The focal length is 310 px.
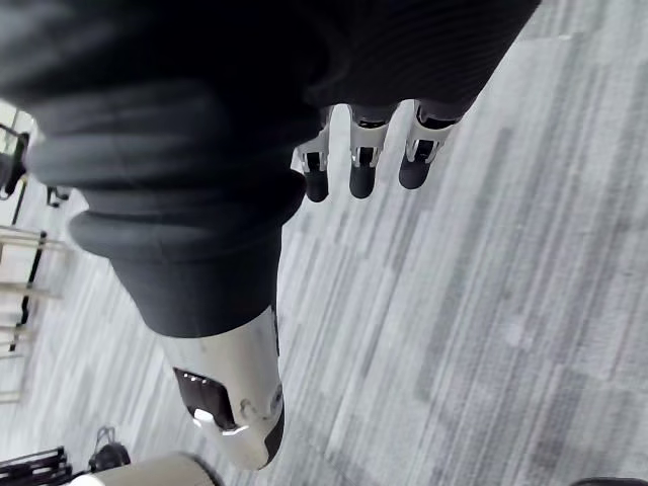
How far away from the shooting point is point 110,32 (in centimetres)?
3.6

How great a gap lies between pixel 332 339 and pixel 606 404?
44.7 centimetres

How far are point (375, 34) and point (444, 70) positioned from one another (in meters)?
0.022

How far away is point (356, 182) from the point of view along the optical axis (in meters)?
0.188

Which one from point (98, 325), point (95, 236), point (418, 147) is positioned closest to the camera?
point (95, 236)

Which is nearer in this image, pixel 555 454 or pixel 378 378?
pixel 555 454

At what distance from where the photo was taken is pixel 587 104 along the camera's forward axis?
0.472 meters

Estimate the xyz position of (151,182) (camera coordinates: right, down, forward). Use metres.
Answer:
(-0.026, -0.011, 0.049)

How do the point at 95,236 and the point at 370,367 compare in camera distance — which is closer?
the point at 95,236

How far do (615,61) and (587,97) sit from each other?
0.220ft

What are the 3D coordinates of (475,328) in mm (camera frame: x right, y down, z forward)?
(262, 121, 502)

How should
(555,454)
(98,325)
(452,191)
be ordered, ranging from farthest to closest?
(98,325) > (452,191) > (555,454)

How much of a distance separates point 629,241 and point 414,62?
53.6cm

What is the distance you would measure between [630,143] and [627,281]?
20.3cm

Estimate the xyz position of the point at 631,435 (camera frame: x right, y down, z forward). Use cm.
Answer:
(39.2, 22.5, 36.6)

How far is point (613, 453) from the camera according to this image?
0.374m

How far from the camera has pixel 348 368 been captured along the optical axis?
2.092 feet

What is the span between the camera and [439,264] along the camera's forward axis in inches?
21.98

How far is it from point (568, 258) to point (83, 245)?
568 mm

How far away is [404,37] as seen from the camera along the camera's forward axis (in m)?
0.055

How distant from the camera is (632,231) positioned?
0.410 meters

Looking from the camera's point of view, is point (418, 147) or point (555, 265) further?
point (555, 265)

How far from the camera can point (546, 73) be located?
0.517 meters
